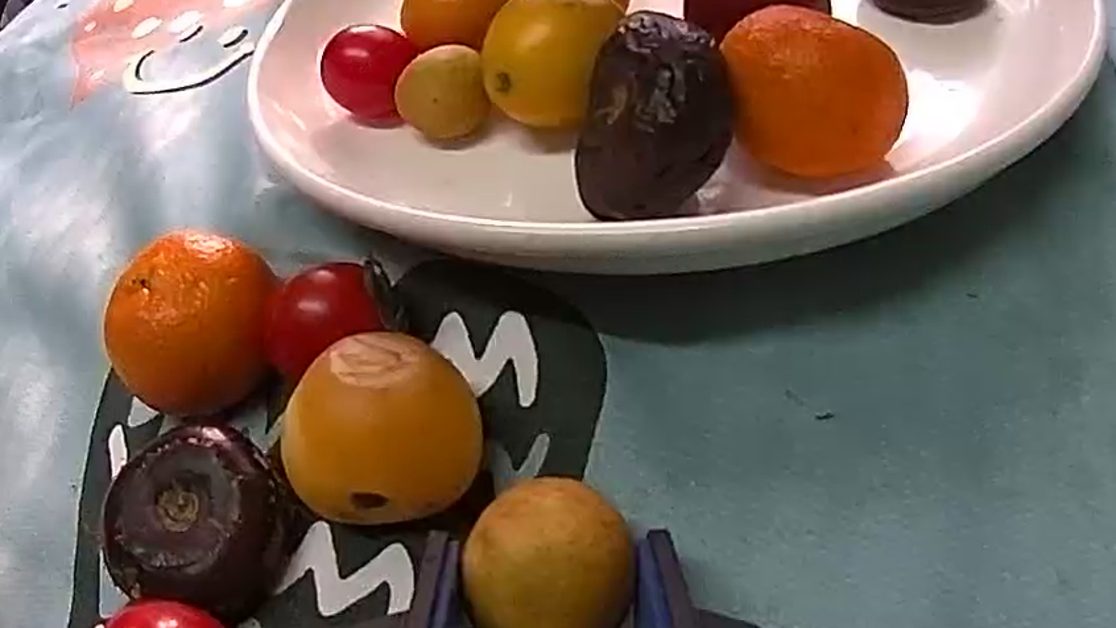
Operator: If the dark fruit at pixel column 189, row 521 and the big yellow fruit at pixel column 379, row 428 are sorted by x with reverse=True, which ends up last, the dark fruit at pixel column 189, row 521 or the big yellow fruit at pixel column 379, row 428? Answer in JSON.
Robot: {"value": "the dark fruit"}
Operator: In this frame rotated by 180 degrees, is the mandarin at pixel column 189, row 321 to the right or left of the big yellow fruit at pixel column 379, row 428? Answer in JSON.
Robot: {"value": "right"}
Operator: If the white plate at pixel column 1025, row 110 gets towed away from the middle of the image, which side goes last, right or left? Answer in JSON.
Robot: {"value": "left"}
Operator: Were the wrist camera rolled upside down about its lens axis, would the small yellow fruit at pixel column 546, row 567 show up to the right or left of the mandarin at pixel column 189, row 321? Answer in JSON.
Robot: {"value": "left"}
